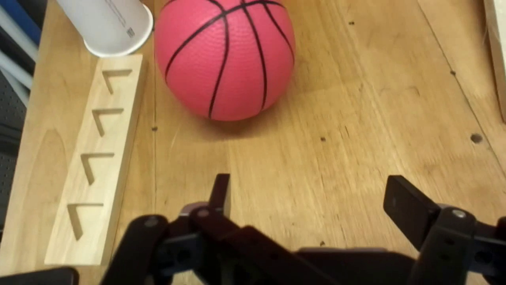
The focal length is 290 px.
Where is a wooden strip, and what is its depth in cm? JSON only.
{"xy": [81, 238], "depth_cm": 25.4}
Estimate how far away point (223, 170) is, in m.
0.275
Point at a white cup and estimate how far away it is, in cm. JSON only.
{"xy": [113, 22], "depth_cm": 31.8}
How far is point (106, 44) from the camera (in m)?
0.331
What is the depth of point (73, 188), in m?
0.273
